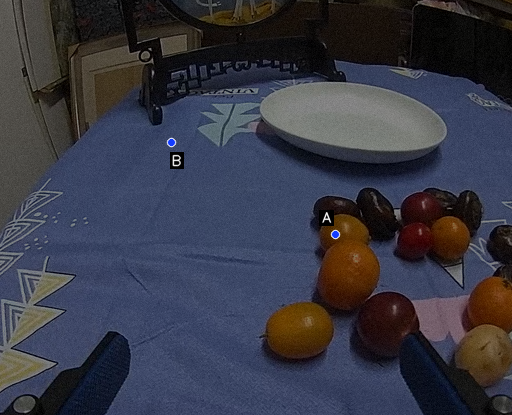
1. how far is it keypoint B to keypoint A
~0.292 m.
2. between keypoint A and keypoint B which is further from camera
Keypoint B.
